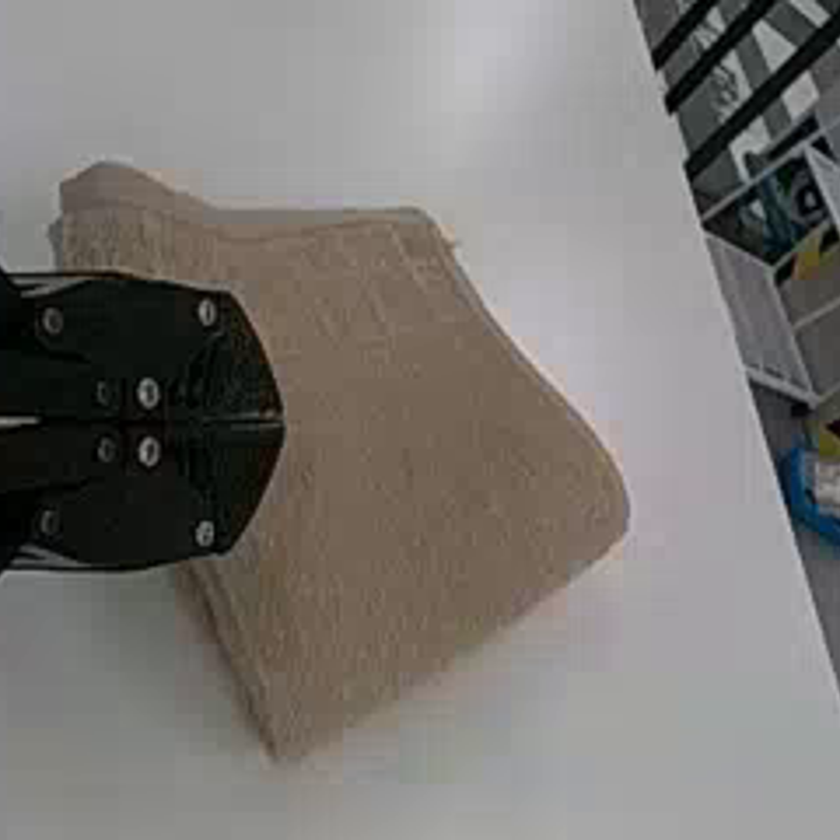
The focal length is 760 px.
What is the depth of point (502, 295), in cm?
44.4
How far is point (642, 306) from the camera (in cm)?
53.0
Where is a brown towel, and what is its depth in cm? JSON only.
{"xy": [362, 593], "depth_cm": 27.5}
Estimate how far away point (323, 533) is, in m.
0.277
